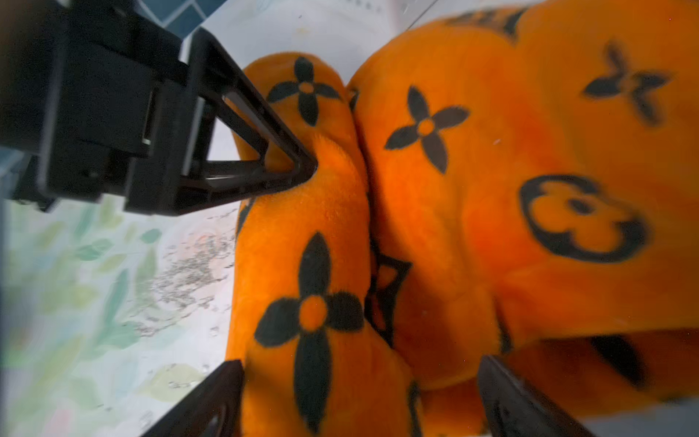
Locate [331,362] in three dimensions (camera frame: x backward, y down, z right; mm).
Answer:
(-91, 50, -7)

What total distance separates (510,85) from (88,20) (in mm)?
178

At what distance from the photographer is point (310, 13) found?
0.990 feet

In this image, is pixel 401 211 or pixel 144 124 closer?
pixel 144 124

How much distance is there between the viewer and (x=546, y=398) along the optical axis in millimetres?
66

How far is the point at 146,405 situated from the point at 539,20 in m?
0.373

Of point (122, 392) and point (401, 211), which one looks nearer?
point (401, 211)

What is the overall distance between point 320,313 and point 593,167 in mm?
149

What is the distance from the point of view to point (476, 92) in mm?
144

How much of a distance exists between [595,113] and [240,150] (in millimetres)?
197

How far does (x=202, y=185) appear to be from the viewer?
0.333ft

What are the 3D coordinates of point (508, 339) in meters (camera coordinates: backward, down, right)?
(-0.119, 0.056, 0.078)

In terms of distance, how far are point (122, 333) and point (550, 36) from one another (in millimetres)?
387

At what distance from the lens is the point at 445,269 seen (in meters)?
0.127

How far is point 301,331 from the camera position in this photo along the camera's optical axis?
0.096 metres

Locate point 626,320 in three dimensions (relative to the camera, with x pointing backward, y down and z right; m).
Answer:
(-0.100, 0.039, 0.115)

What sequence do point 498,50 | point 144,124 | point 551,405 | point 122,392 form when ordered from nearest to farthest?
1. point 551,405
2. point 144,124
3. point 498,50
4. point 122,392

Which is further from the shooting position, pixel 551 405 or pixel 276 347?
pixel 276 347

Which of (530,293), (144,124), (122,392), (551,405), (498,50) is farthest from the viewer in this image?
(122,392)

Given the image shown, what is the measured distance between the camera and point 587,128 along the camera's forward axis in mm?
129

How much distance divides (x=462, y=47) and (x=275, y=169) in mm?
132

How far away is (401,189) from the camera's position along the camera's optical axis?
0.143 metres

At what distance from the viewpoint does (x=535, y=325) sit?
116 millimetres
